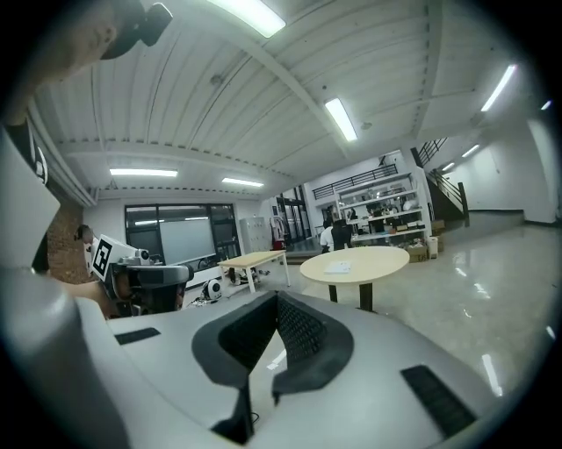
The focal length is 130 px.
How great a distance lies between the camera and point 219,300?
236.6 cm

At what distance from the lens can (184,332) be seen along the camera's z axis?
62 mm

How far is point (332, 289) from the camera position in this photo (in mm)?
1202
